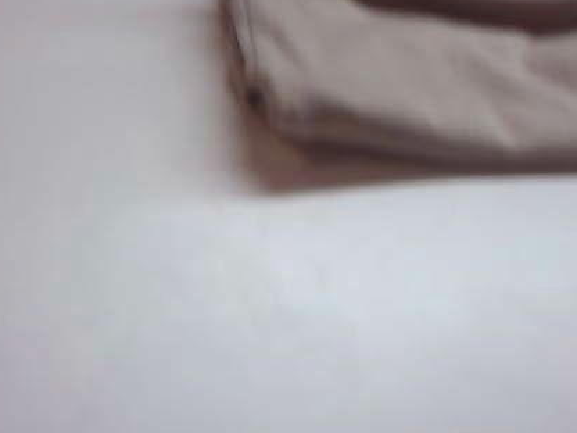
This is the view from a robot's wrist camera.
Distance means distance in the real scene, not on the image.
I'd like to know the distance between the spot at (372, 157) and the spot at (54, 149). Roughly 14.9 centimeters.
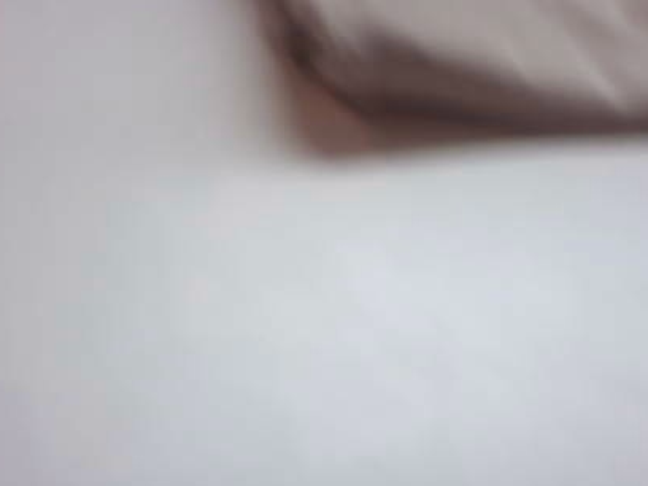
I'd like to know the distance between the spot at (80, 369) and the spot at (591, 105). Roughly 22.8 centimeters.
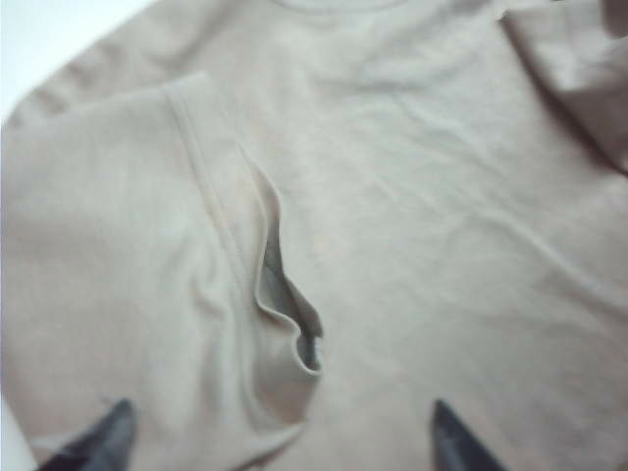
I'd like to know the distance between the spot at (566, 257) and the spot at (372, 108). Roughly 14.4 centimeters.
